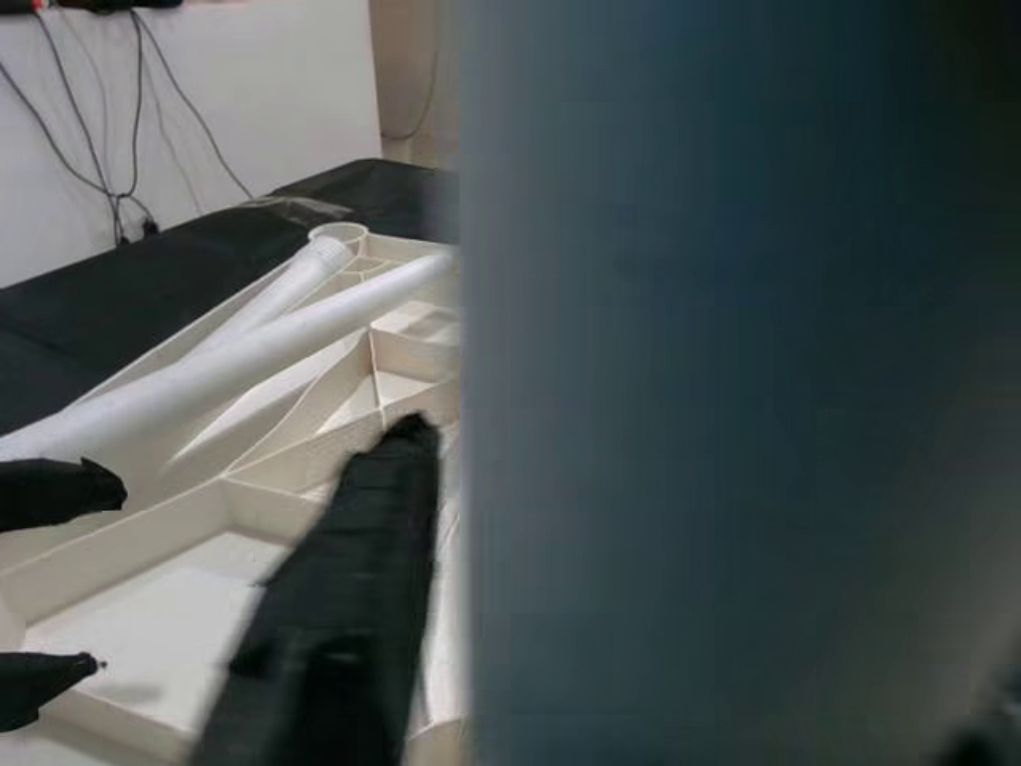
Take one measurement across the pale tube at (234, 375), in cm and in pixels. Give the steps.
True size ≈ 3.0 cm
Edge pixels: (222, 346), (242, 391)
Apparent size = √((242 − 222)² + (391 − 346)²) = 49 px
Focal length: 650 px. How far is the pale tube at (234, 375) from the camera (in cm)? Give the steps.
Depth = focal length × true size ÷ apparent size = 650 × 3.0 ÷ 49 = 39.8 cm
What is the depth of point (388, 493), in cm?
8.3
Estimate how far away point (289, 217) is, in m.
0.777
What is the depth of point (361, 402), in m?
0.447
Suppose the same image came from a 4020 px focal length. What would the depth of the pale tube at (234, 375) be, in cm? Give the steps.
Depth = focal length × true size ÷ apparent size = 4020 × 3.0 ÷ 49 = 246.1 cm
